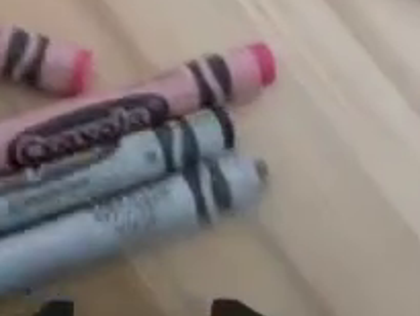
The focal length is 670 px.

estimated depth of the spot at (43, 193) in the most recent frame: 10.7 cm
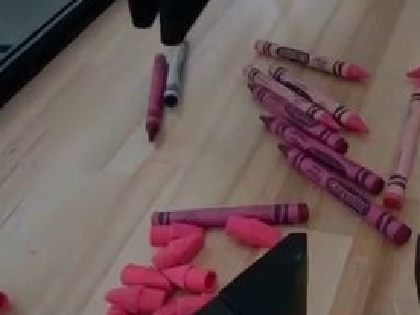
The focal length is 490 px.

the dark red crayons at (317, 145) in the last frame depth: 25.2 cm
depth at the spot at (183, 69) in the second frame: 36.5 cm
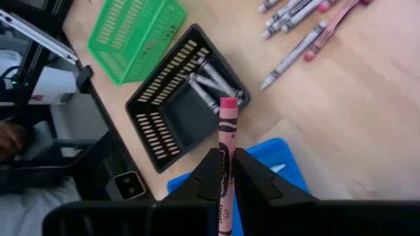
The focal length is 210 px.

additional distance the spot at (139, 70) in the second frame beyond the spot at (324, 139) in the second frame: 12.7 cm
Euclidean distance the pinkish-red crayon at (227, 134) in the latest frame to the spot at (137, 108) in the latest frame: 23.3 cm
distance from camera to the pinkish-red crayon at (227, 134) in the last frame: 10.3 cm
